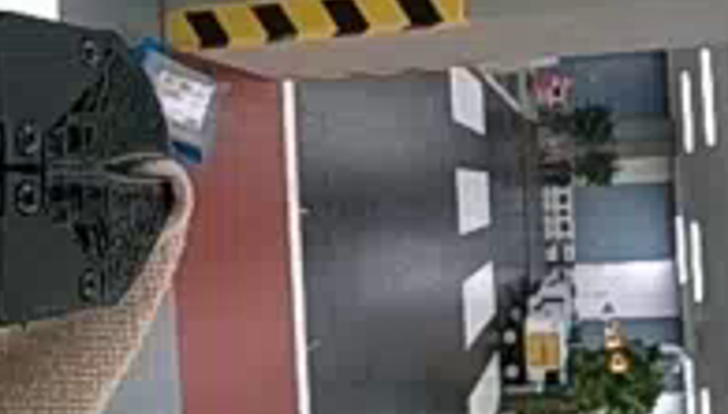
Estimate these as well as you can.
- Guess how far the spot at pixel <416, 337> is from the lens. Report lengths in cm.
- Approximately 492.8 cm
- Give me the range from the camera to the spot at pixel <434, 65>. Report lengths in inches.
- Approximately 102.5 in
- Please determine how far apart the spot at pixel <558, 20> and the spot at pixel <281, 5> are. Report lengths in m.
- Approximately 0.709 m
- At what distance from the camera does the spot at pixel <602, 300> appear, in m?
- Approximately 11.098 m
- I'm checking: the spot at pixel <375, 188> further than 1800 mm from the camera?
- Yes
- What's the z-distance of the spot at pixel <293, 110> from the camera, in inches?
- Approximately 123.2 in
